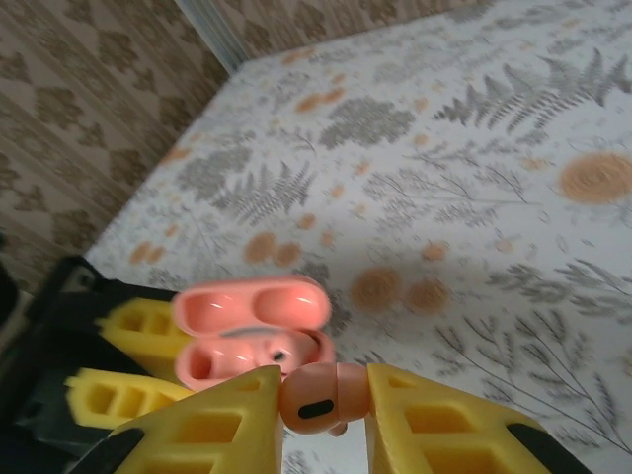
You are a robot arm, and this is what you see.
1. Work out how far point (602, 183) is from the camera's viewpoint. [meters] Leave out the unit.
0.259
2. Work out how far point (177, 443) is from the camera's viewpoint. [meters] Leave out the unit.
0.061
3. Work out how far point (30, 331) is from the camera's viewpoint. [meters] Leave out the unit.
0.160
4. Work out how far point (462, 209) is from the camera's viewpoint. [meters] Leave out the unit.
0.303
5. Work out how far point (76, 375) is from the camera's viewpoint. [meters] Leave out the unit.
0.143
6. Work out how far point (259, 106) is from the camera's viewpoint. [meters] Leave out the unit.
0.607
